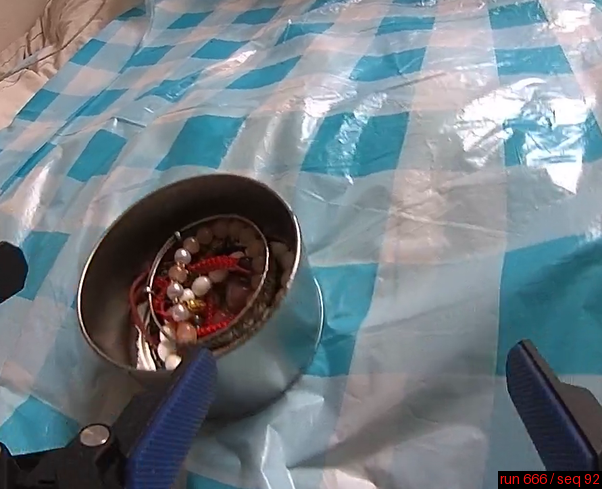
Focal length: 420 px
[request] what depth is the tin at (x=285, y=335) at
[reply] 5.8 inches
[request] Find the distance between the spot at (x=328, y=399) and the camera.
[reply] 5.9 inches
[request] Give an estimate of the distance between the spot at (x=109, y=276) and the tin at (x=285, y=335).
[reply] 3.5 inches
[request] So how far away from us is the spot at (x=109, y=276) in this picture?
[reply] 6.9 inches
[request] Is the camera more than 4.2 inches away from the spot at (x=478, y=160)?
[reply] yes
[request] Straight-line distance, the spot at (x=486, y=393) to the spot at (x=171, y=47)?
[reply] 21.1 inches
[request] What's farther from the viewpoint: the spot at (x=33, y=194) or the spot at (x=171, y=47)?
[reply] the spot at (x=171, y=47)
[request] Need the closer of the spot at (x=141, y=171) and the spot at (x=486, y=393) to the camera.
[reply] the spot at (x=486, y=393)
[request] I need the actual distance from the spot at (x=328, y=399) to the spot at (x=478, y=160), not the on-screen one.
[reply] 5.4 inches
